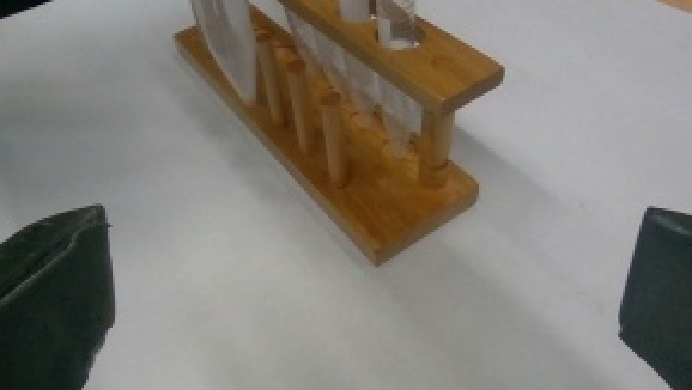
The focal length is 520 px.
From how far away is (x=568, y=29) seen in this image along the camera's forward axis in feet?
1.243

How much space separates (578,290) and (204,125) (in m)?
0.233

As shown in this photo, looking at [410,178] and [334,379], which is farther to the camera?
[410,178]

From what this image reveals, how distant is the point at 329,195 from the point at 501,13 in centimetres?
22.6

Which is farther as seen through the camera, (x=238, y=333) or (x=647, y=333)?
(x=238, y=333)

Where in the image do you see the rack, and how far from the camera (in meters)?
[381,206], 0.261 meters

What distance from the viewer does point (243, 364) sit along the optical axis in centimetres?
22.5

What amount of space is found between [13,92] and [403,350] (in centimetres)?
33.5

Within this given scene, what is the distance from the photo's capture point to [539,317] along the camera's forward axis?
236mm

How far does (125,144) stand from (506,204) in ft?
0.758

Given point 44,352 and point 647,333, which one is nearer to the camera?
point 44,352

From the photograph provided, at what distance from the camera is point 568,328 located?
23.2 cm

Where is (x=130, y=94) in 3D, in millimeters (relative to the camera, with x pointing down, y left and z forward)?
(-71, 152, 357)

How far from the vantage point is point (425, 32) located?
0.770 ft

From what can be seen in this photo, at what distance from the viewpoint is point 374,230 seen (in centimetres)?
25.1

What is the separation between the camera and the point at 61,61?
390 millimetres

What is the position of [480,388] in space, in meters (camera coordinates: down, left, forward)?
(0.079, -0.054, 0.216)

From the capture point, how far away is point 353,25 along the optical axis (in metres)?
0.243
